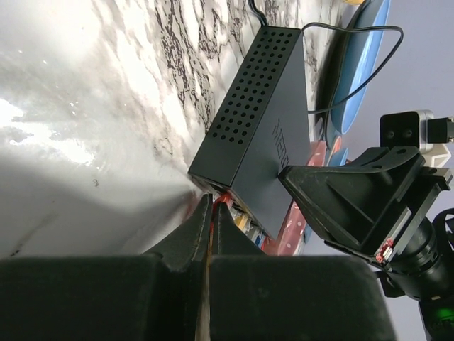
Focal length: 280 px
[INFO] end effector lateral offset to the black perforated switch located at x=257, y=135: right: 0.02 m
[INFO] the black perforated switch located at x=257, y=135 depth estimate: 0.14 m
